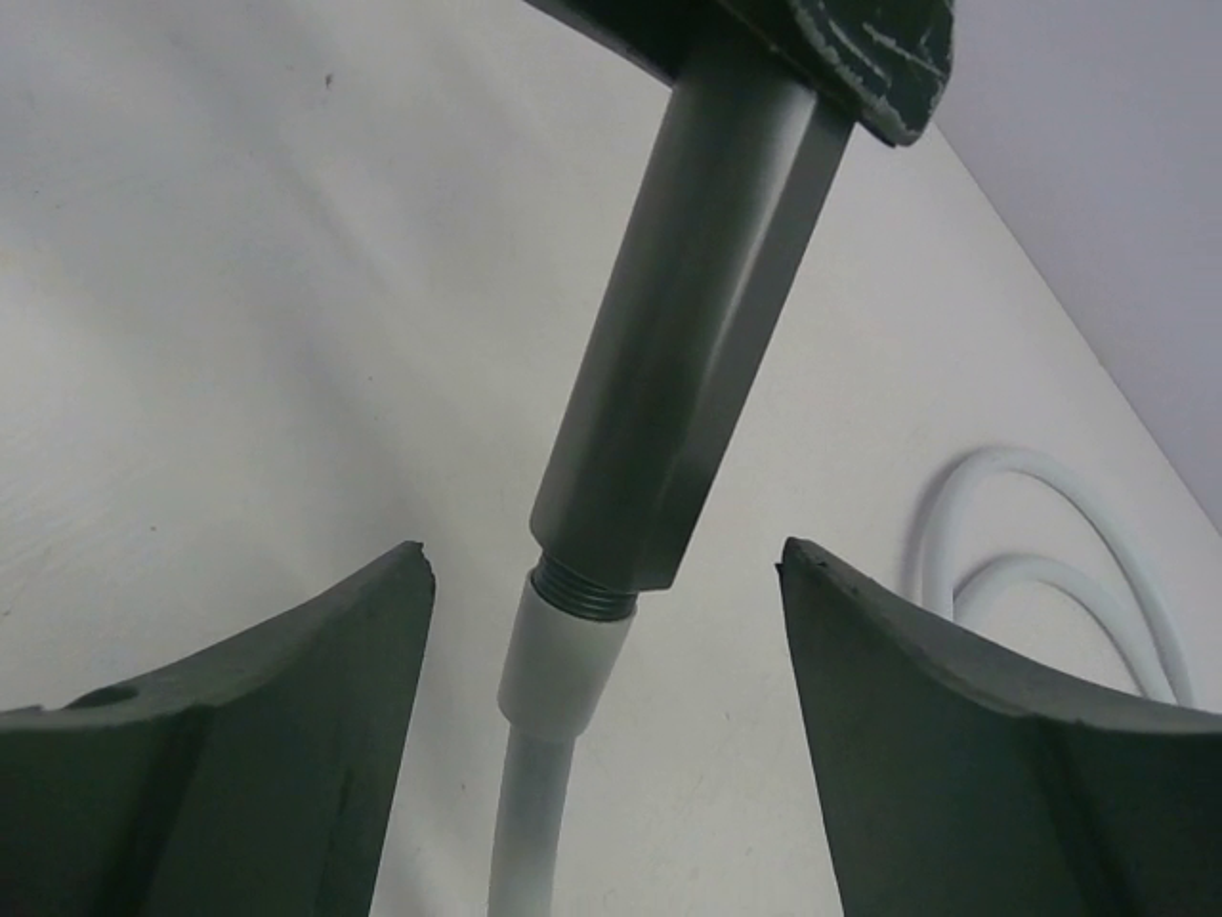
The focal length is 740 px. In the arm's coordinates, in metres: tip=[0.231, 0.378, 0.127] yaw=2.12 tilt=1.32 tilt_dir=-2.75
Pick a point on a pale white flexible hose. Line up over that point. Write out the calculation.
Pale white flexible hose: at (560, 654)
Spot straight below the gripper: (603, 541)
Gap right in the image ≈ -0.008 m
Gap up in the image ≈ -0.023 m
Image right, in the arm's axes = (cos(yaw), sin(yaw)) = (cos(2.12), sin(2.12)) = (-0.522, 0.853)
Image up, in the arm's axes = (-sin(yaw), cos(yaw)) = (-0.853, -0.522)
Move = gap right · image right + gap up · image up = -0.008 · (-0.522, 0.853) + (-0.023) · (-0.853, -0.522) = (0.024, 0.005) m
Target = tip + move = (0.231, 0.378) + (0.024, 0.005) = (0.255, 0.383) m
Length of the move = √(0.024² + 0.005²) = 0.025 m
Lined up already (within 0.02 m)? 0.025 ≥ 0.02, so no
